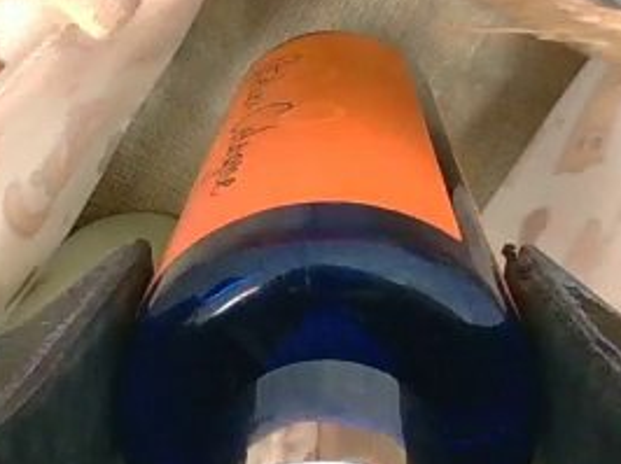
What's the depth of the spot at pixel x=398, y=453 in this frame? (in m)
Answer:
~0.100 m.
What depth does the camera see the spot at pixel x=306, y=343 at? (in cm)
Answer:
~11.3 cm.
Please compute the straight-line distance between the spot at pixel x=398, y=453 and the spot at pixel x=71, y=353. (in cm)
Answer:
~3.7 cm.
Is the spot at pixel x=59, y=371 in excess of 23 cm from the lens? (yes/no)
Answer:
No.
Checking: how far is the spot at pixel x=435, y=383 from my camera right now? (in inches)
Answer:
~4.5 in.
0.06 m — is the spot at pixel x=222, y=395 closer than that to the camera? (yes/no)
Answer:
No.
